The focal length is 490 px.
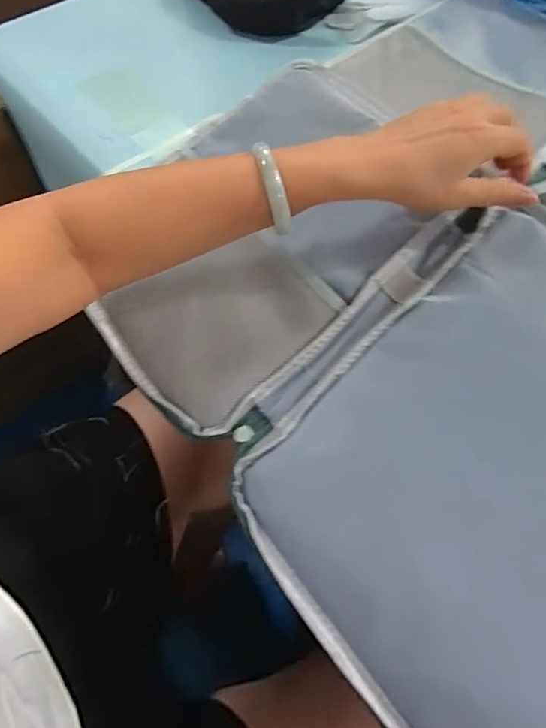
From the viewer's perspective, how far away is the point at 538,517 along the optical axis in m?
0.326

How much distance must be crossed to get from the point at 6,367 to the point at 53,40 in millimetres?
574

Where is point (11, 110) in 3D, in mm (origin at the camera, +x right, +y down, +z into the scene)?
(-314, -299, 507)

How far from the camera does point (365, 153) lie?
304 millimetres

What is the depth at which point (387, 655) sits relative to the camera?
1.076 ft

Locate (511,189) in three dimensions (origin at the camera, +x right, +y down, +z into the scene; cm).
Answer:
(16.4, -12.4, 33.1)

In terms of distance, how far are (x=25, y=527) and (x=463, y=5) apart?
707 mm

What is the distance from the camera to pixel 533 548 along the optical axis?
32.3 centimetres

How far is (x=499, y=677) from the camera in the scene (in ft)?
1.029

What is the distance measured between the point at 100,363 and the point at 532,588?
796 mm

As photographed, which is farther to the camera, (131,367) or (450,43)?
(450,43)

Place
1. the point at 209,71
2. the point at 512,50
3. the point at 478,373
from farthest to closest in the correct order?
the point at 209,71, the point at 512,50, the point at 478,373

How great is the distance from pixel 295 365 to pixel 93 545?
256 millimetres

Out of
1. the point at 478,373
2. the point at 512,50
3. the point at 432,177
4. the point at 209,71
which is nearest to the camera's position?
the point at 432,177

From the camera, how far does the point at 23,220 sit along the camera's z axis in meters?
0.279

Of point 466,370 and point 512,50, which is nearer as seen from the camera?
point 466,370

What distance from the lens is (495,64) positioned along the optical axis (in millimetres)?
458

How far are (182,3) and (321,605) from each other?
27.19 inches

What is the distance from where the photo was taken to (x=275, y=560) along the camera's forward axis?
35.1 cm

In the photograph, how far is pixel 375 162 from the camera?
300 millimetres

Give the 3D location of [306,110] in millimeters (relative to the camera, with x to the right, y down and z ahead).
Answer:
(32, -244, 427)

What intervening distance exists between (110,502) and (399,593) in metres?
0.277
